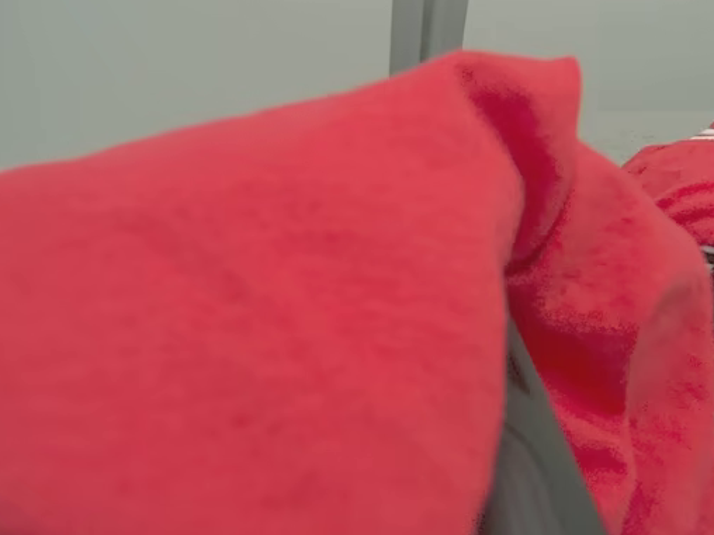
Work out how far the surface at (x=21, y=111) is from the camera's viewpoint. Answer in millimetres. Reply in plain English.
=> 726 millimeters from the camera.
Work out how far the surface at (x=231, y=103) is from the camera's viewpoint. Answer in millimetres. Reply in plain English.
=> 741 millimeters from the camera.
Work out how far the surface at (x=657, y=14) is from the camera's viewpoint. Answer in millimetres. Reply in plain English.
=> 715 millimeters from the camera.
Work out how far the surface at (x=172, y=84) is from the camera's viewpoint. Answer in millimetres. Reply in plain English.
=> 724 millimeters from the camera.
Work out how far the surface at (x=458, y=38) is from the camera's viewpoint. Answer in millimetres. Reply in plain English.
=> 712 millimeters from the camera.
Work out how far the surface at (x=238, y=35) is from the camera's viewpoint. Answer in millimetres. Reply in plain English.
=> 699 millimeters from the camera.
